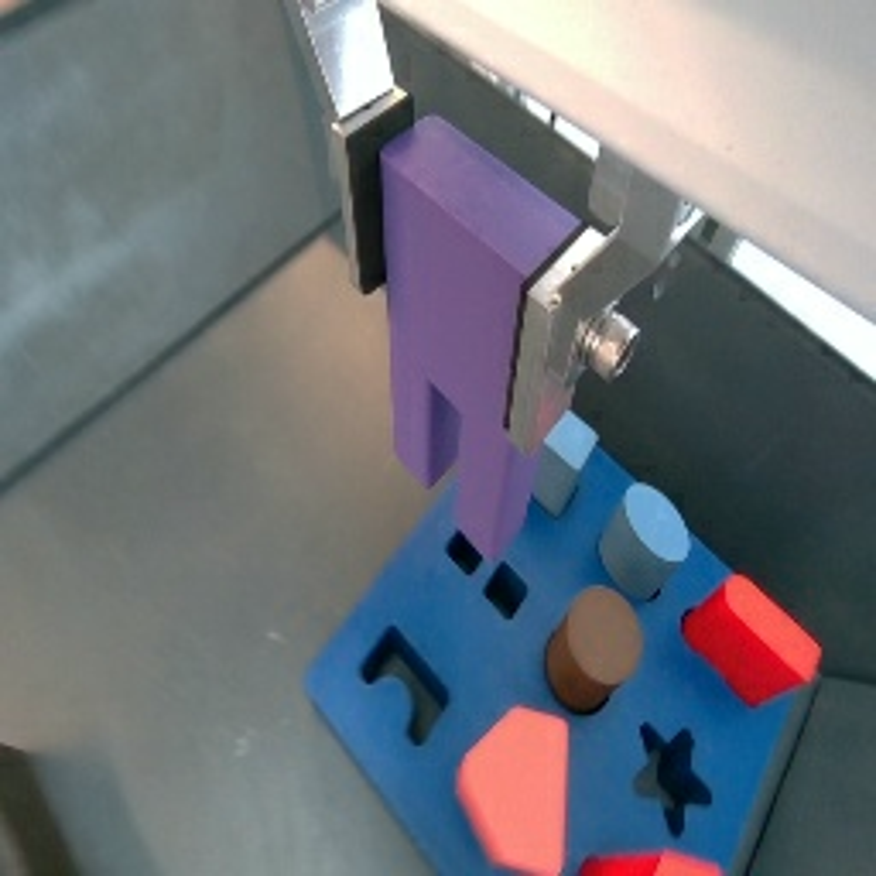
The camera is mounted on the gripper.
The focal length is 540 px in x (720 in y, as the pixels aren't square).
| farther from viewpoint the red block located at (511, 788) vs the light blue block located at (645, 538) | light blue block |
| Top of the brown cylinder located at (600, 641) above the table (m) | 0.100 |
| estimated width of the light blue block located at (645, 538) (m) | 0.053 |
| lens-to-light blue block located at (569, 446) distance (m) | 0.332 |
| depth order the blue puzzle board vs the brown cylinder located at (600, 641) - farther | blue puzzle board |
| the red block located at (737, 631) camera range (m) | 0.299 |
